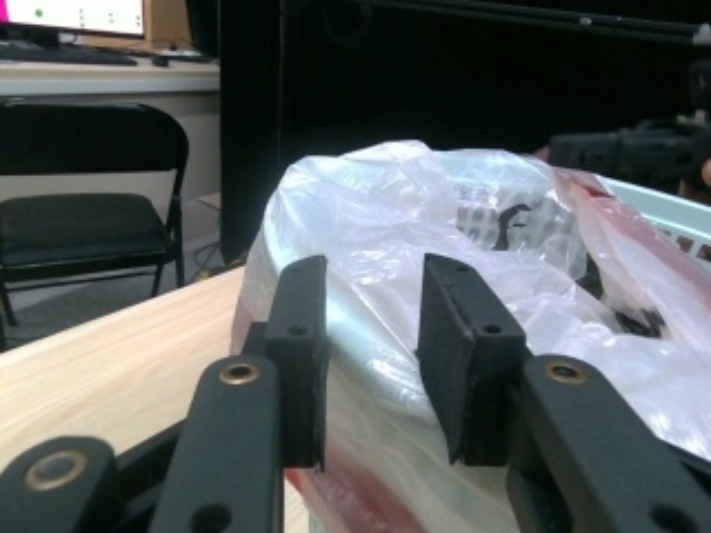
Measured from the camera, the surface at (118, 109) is 93.2 centimeters away.
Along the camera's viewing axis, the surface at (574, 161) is 31.3 centimeters out.
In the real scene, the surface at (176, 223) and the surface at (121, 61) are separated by 73.1 centimeters, point to point.
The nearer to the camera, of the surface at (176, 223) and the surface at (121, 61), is the surface at (176, 223).
